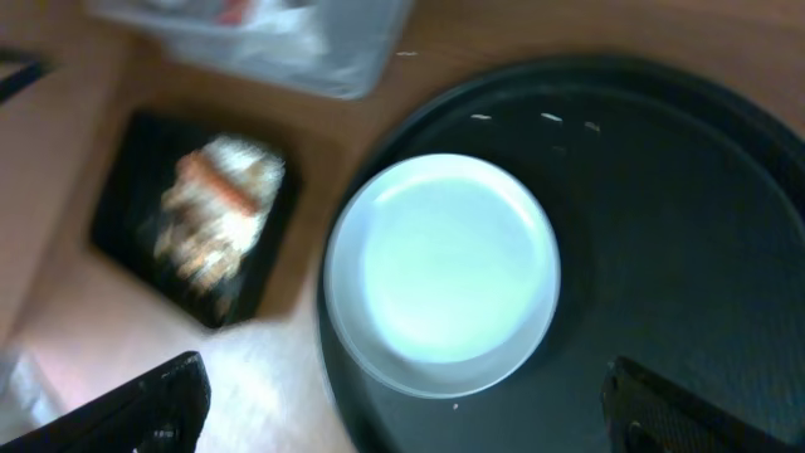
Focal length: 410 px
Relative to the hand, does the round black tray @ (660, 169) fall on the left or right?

In this image, the round black tray @ (660, 169) sits on the gripper's right.

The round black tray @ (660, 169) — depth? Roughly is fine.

The round black tray @ (660, 169) is at a depth of 28 centimeters.

